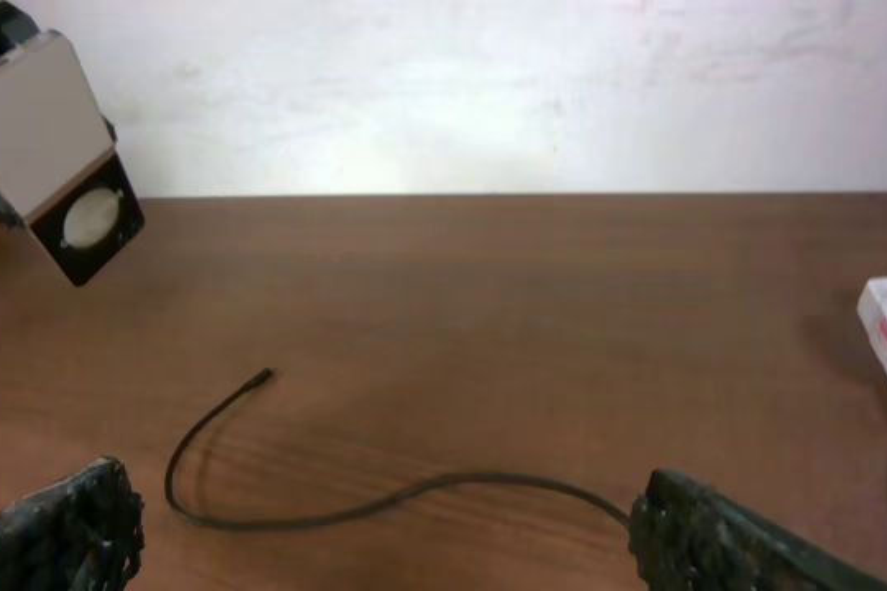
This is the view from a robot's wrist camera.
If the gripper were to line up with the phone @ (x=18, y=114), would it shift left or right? left
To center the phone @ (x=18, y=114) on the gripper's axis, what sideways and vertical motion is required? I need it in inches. 7.4 inches left, 1.7 inches up
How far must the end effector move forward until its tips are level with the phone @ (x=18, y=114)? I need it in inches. 8.0 inches
